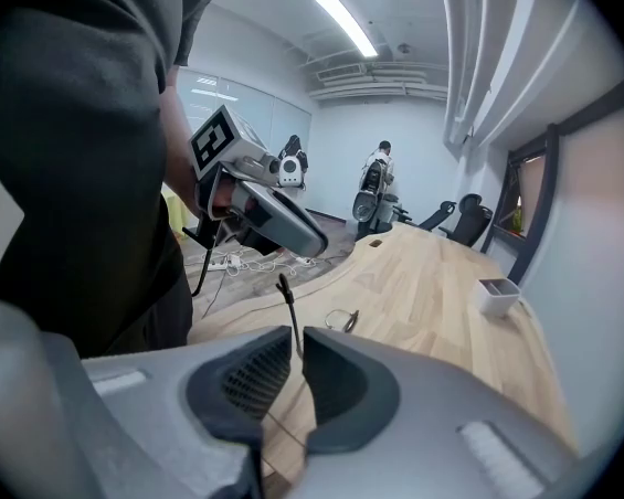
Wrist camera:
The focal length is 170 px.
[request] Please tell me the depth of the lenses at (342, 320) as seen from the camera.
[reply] 0.30 m
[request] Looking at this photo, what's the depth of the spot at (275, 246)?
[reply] 0.21 m
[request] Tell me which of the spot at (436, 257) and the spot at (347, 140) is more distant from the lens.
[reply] The spot at (347, 140)
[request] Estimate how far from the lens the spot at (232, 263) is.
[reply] 1.64 m
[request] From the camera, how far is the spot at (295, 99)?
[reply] 2.68 m
